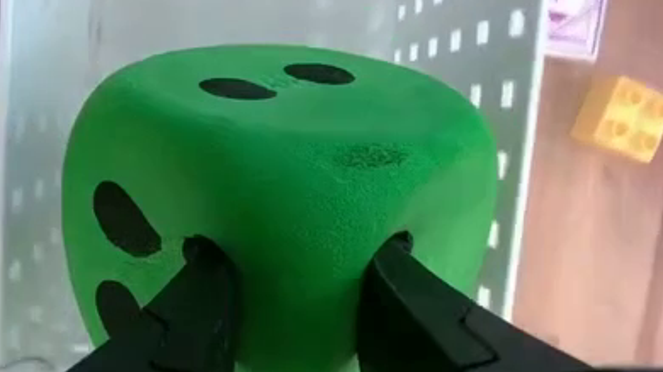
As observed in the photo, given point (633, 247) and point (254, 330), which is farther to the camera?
point (633, 247)

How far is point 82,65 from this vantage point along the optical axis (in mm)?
207

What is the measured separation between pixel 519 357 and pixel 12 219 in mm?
119

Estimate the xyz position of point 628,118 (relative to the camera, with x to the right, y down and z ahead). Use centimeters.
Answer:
(13.6, -3.2, 27.8)

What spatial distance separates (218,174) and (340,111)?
0.093 ft

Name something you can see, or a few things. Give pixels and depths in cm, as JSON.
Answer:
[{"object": "green soft die", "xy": [277, 194], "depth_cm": 8.7}]

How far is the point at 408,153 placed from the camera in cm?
9.8

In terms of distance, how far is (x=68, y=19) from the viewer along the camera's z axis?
178 millimetres

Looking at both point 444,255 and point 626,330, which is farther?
point 626,330

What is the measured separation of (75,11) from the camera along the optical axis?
0.611 feet

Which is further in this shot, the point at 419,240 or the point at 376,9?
the point at 376,9

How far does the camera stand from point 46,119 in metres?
0.152

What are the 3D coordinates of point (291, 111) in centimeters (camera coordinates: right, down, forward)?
(-0.8, -1.4, 10.3)

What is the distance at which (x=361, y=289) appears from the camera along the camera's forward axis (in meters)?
0.092

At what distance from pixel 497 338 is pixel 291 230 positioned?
0.033 meters

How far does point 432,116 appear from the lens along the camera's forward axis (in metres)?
0.112

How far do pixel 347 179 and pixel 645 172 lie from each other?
0.876 feet

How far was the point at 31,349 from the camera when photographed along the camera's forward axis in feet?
0.493
